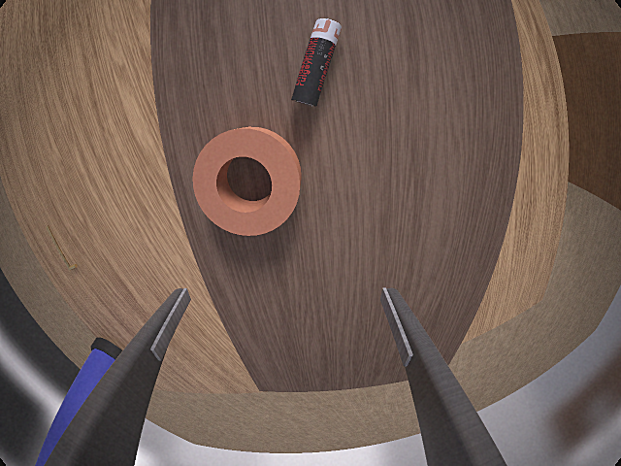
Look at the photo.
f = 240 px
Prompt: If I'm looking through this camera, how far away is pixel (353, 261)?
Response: 17.0 centimetres

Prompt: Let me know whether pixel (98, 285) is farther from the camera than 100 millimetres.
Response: yes

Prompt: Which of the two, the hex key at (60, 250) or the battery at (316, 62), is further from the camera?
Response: the hex key

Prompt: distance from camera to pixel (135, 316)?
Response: 21.0 centimetres

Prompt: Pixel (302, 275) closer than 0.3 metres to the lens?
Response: yes

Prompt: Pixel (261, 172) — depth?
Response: 14.0 centimetres

